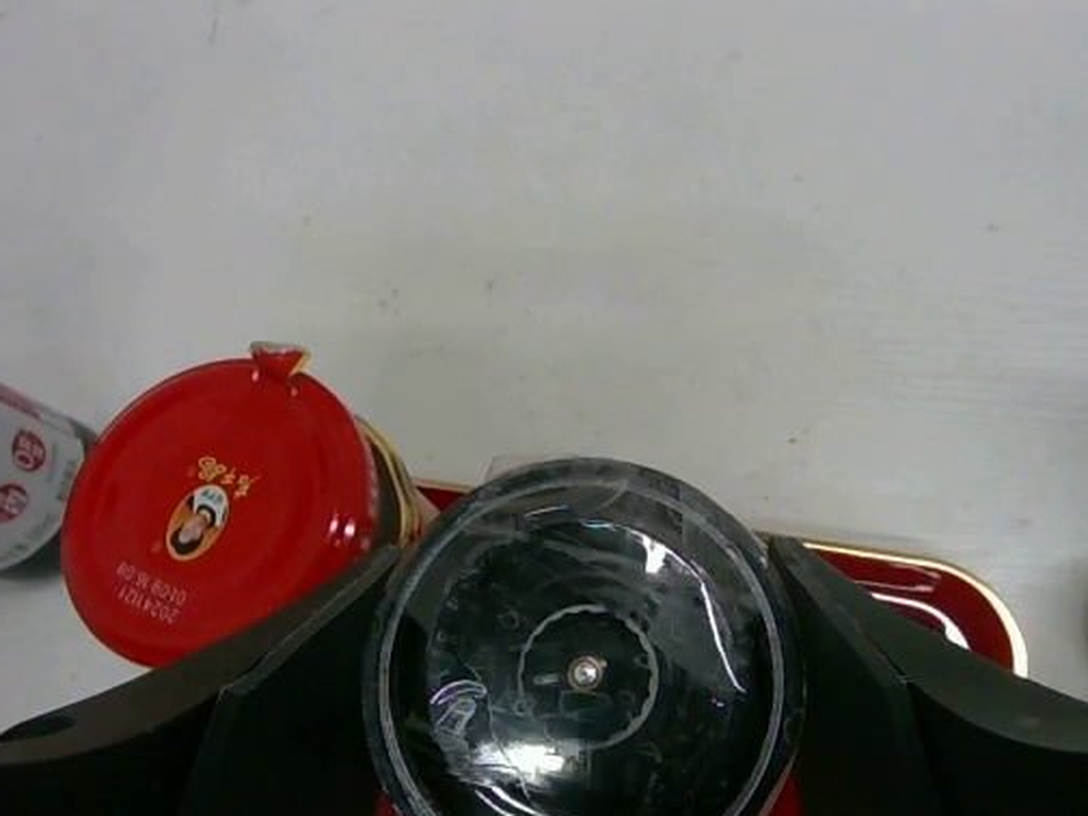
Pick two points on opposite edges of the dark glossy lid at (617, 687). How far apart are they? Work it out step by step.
Actual size: about 6.1 cm
Endpoints: (365, 687), (801, 687)
Size in pixels = 801 - 365 = 436 px
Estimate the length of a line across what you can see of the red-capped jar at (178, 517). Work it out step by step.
Actual size: about 6.5 cm
Endpoints: (67, 578), (362, 419)
Size in pixels = sqrt((362 - 67)^2 + (578 - 419)^2) = 335 px
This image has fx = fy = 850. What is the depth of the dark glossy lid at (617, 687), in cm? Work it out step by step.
Distance from the camera = focal length * actual size / size in pixels = 850 * 6.1 / 436 = 11.9 cm
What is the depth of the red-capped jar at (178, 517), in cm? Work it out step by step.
Distance from the camera = focal length * actual size / size in pixels = 850 * 6.5 / 335 = 16.5 cm
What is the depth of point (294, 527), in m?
0.163
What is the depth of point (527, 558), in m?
0.122
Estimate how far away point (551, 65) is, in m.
0.374
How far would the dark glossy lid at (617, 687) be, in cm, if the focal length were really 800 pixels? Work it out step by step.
Distance from the camera = focal length * actual size / size in pixels = 800 * 6.1 / 436 = 11.2 cm
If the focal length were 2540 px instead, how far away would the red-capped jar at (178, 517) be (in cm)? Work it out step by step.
Distance from the camera = focal length * actual size / size in pixels = 2540 * 6.5 / 335 = 49.3 cm
